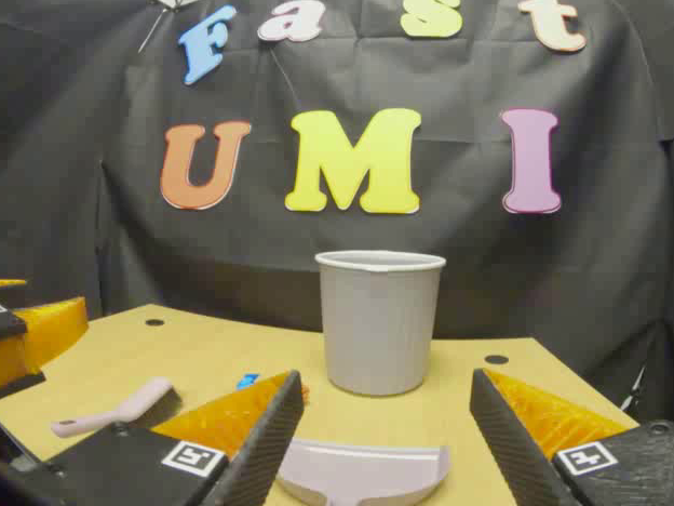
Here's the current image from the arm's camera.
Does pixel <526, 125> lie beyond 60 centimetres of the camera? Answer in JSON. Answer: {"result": true}
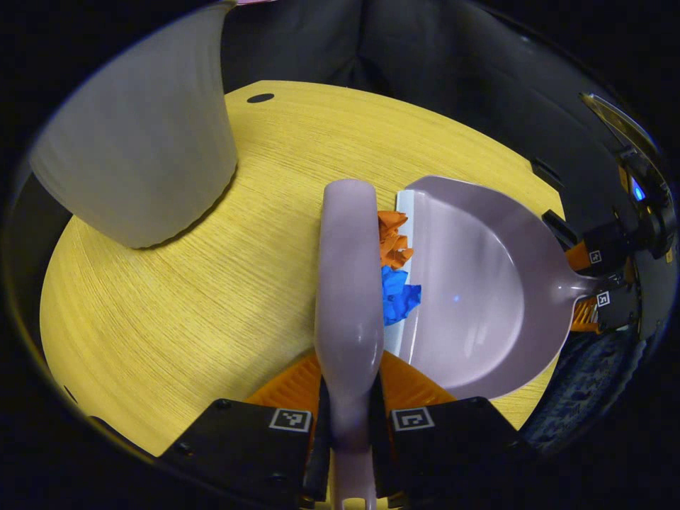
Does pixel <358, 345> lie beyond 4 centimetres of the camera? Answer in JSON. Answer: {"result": true}
